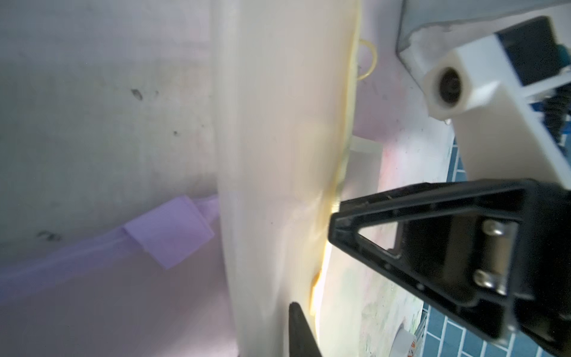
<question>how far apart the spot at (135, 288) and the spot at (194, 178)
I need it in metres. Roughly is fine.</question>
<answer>0.04 metres</answer>
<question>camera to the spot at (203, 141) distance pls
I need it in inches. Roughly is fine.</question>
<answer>3 inches</answer>
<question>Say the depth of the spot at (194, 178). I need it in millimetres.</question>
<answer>83 millimetres</answer>
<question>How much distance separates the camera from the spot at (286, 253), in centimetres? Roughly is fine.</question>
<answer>12 centimetres</answer>
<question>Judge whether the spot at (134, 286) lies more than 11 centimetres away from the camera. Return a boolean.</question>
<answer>False</answer>
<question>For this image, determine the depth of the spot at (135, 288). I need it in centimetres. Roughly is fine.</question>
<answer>7 centimetres</answer>
